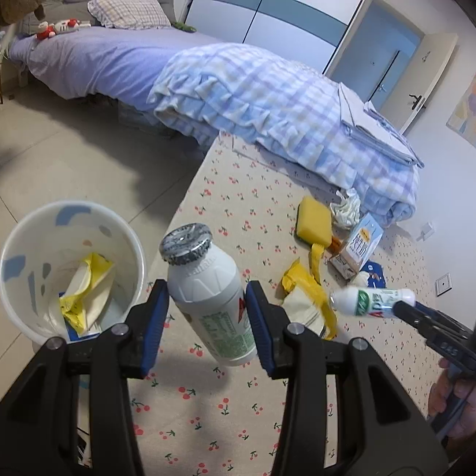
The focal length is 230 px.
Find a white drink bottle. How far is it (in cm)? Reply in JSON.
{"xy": [205, 271], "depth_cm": 9.9}
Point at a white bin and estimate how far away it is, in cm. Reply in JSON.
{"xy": [33, 227], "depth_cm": 22.8}
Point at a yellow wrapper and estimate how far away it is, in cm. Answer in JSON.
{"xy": [85, 290], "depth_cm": 29.0}
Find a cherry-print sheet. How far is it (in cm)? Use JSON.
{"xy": [216, 414], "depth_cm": 16.5}
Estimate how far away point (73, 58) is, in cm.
57.8
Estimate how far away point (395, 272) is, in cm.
39.1
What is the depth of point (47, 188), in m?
0.595
